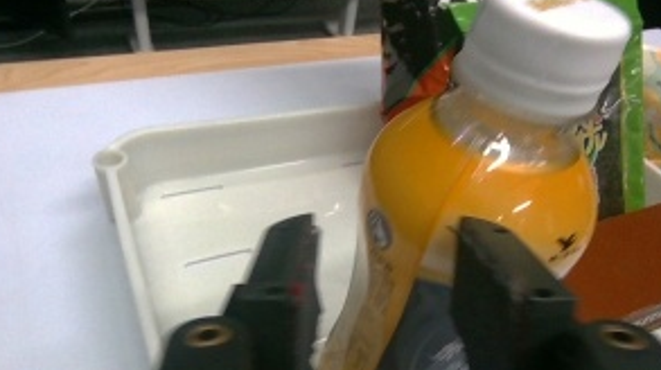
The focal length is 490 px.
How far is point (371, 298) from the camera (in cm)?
13.6
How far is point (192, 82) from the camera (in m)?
0.379
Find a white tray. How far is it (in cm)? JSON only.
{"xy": [201, 181], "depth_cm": 29.1}
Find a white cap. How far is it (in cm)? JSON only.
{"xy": [538, 57], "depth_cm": 9.5}
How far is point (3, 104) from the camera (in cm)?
32.2
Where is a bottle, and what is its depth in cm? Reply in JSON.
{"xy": [474, 156], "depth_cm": 11.1}
